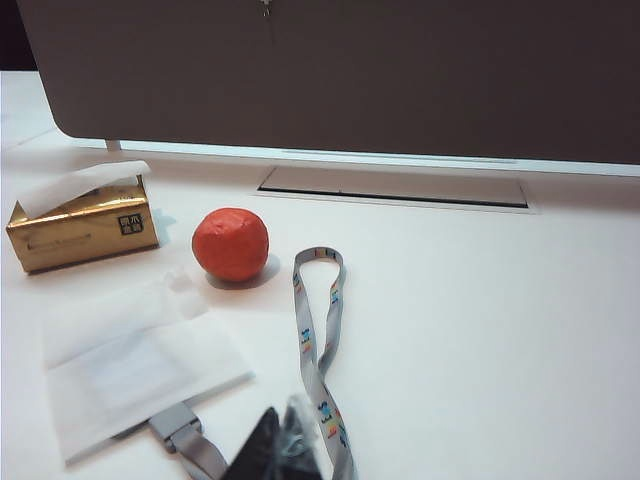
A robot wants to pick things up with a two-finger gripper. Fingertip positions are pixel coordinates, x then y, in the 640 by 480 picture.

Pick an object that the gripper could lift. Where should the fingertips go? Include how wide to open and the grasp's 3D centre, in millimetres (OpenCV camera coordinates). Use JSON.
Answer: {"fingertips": [[185, 244], [275, 244]], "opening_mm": 88, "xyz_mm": [-93, 6, 443]}

